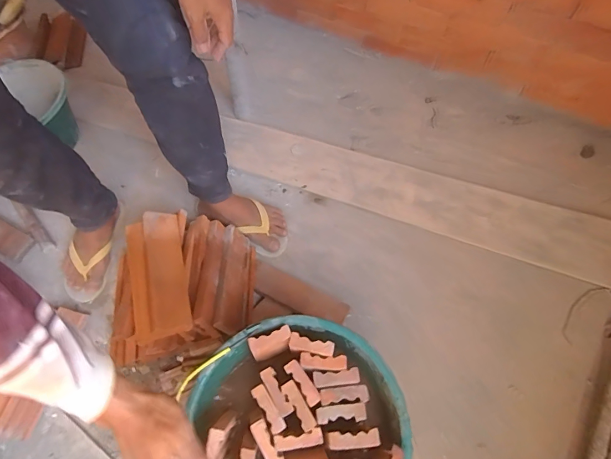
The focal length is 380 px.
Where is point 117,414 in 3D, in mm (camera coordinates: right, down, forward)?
(-192, 186, 390)

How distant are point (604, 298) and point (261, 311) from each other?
0.688 meters

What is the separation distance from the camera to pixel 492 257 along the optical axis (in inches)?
33.85

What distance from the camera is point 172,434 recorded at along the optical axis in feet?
1.296

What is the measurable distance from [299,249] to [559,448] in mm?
571

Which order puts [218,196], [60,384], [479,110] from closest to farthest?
[60,384]
[218,196]
[479,110]

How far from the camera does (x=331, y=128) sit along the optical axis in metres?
0.997

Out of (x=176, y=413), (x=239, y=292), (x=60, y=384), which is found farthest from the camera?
(x=239, y=292)

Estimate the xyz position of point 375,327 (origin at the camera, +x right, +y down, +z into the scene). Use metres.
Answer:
(0.138, 0.195, 0.805)

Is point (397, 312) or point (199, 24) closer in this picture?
point (199, 24)

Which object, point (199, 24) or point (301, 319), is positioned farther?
point (301, 319)

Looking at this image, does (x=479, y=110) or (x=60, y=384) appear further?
(x=479, y=110)

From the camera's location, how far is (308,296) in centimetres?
78.3

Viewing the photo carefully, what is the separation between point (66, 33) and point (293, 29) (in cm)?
73.3

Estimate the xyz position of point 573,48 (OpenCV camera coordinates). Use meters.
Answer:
(0.586, -0.399, 0.852)

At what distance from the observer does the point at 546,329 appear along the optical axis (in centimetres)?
80.1

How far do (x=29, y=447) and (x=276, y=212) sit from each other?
0.651 m

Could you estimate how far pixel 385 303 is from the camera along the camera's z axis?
0.827m

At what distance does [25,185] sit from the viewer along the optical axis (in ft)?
1.984

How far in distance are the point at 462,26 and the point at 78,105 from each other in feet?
3.386

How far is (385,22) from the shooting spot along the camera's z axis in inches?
40.50

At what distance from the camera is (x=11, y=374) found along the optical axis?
12.71 inches

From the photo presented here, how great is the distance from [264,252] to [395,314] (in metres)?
0.301
